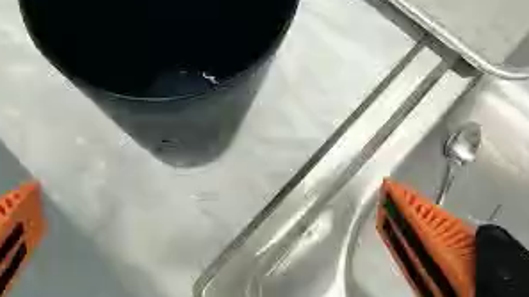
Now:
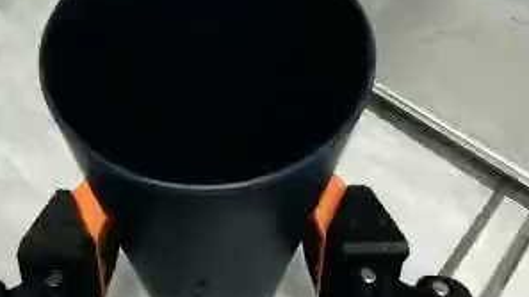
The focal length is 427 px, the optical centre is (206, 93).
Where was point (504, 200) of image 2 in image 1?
[423, 49]
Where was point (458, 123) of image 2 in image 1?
out of view
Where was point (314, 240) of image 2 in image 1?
moved
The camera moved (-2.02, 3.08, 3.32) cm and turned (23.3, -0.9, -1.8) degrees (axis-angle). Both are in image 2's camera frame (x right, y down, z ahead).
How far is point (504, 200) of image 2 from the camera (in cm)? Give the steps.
In image 1: (423, 49)
Lens distortion: small
Corrected for the turn = (423, 49) rotated by (-23.3, 0.9, 1.8) degrees = (440, 235)
Shift in x = 440 - 504 = -64 px
Pixels from centre = 440 - 206 = 234 px
Depth = (focal length × move right - pixels from centre × move ahead) / shift = (427 × (-2.02) - 234 × 3.32) / (-64) = (-862.54 - 776.88) / (-64) = -1639.42 / (-64) = 25.6 cm
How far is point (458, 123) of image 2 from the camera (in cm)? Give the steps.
In image 1: out of view, so can't triangulate
Estimated depth ≈ 29.3 cm
